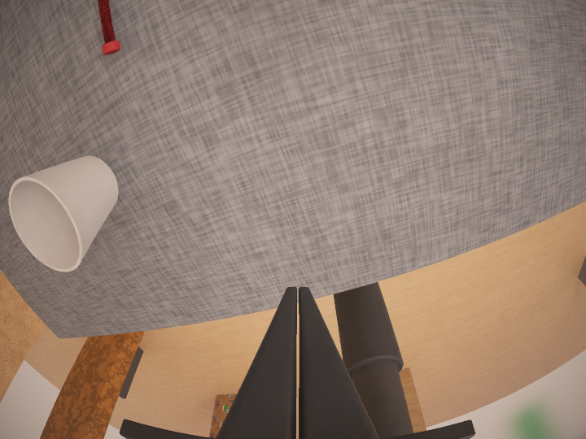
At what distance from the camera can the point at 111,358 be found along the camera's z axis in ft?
4.262

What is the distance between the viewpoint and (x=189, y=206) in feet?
0.828

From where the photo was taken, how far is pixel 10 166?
22.2cm

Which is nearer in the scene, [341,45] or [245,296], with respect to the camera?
[341,45]

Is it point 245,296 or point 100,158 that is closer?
point 100,158

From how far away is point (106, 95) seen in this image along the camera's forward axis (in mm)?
196

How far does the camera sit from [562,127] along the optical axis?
201 mm

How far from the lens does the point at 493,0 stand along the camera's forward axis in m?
0.150

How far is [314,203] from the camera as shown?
9.90 inches

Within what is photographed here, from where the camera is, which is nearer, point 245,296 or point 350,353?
point 245,296

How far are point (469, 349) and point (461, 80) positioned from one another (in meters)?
2.527

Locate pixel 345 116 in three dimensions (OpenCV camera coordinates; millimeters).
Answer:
(41, -81, 212)

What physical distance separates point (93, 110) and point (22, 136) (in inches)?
4.73

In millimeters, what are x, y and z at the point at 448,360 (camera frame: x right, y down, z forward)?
(1338, 1212, 1989)

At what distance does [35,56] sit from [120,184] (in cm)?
17.2

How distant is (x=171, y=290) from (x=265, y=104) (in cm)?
23.4

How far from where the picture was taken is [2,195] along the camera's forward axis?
24.1 cm
